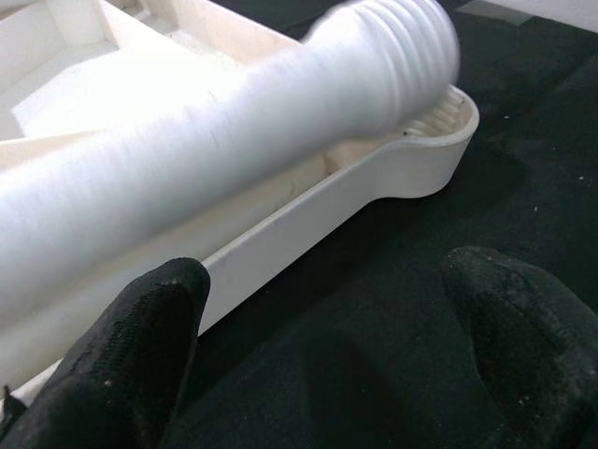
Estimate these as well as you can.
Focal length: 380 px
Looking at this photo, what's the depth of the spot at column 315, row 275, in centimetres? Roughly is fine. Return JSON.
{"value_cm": 16}
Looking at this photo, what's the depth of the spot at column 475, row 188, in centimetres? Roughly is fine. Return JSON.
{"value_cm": 19}
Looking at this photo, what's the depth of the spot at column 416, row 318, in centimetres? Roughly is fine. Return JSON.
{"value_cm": 15}
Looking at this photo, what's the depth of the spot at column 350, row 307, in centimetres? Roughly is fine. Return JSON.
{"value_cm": 15}
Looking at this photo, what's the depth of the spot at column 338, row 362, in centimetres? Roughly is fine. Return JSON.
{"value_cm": 14}
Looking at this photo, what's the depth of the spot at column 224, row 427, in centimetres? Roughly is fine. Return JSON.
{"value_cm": 13}
